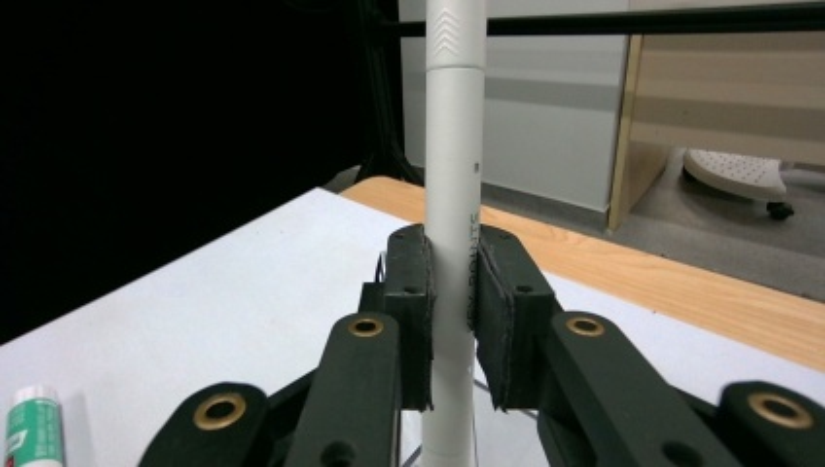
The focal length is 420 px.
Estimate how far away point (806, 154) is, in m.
1.044
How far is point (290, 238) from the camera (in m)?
0.452
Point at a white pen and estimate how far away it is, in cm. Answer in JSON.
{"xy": [458, 176], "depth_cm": 9.1}
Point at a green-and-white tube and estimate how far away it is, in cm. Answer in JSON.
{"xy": [32, 421], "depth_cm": 25.9}
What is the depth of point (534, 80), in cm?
134.3
